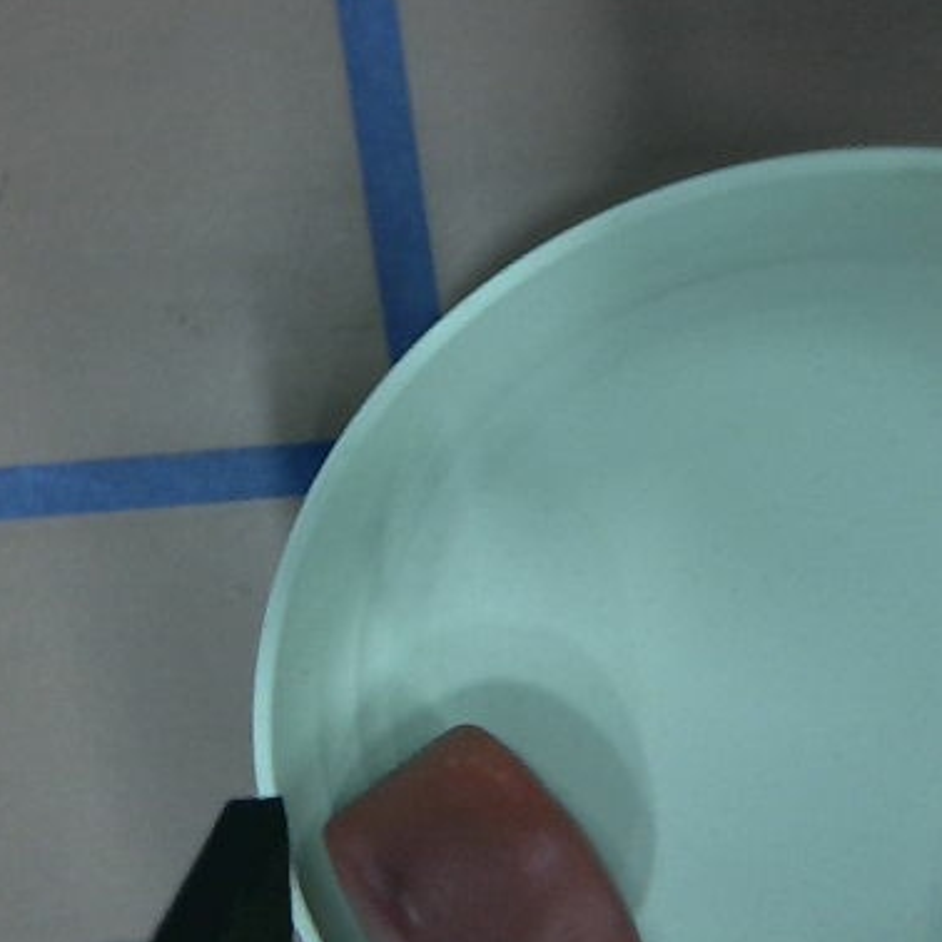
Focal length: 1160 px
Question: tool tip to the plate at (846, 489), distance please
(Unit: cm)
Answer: 7.6 centimeters

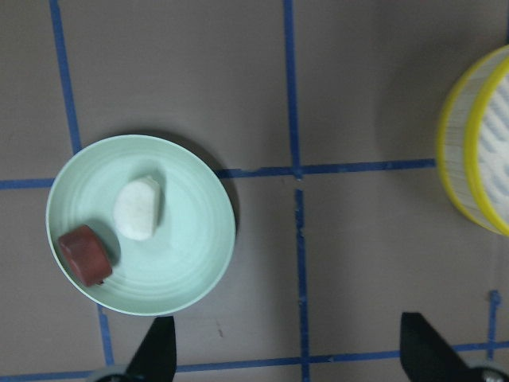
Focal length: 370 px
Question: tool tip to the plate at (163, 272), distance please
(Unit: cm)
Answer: 30.2 centimeters

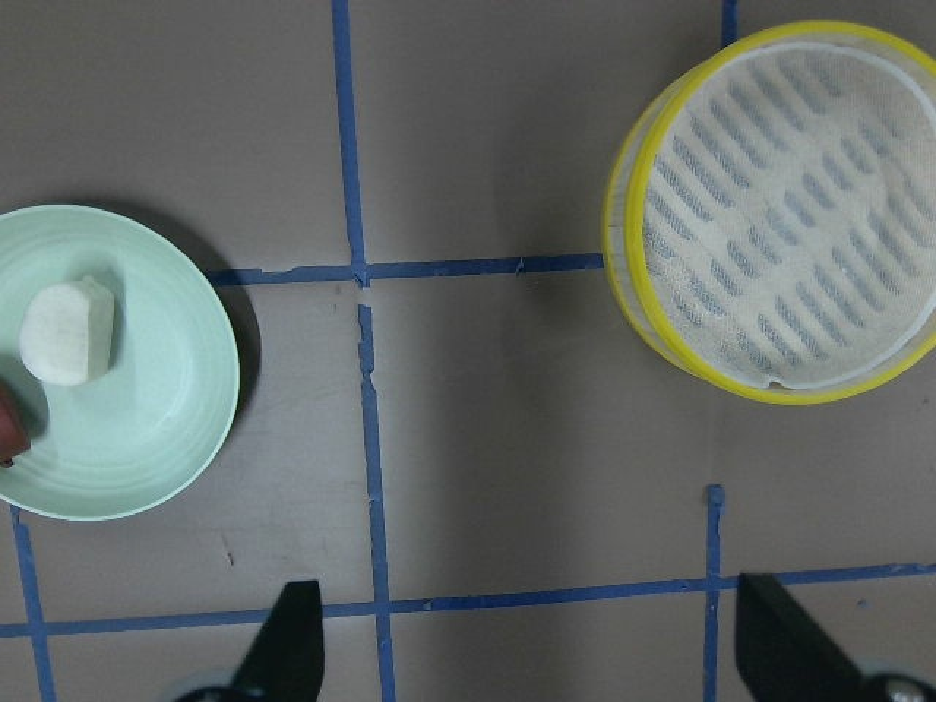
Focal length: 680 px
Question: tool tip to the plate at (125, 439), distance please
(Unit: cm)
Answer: 38.1 centimeters

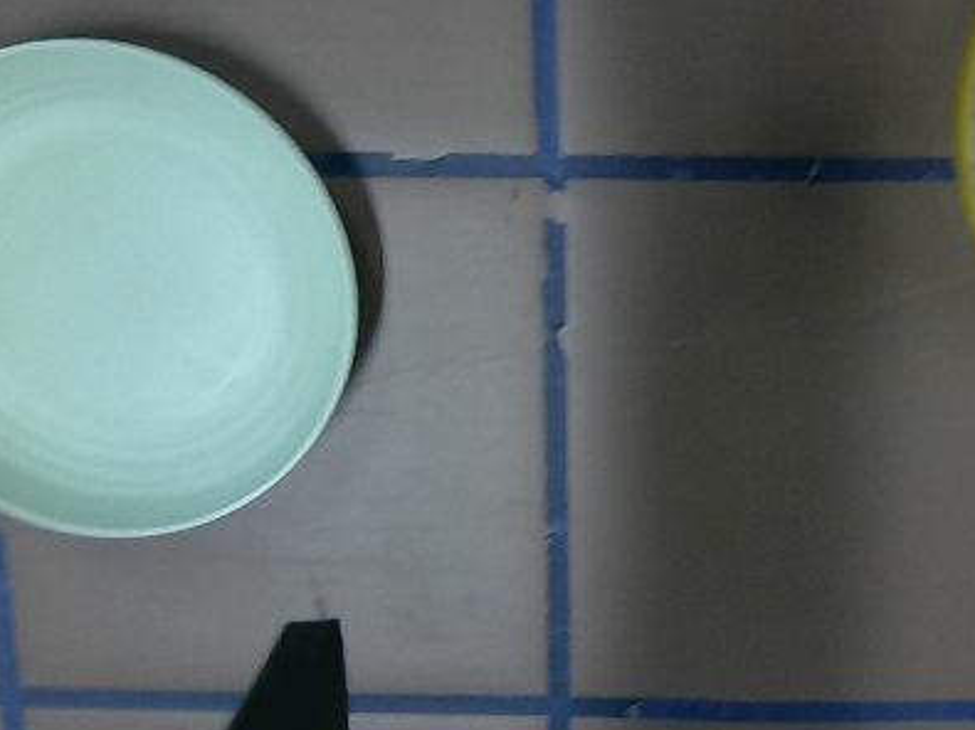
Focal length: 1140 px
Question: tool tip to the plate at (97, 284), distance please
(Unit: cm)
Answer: 37.9 centimeters

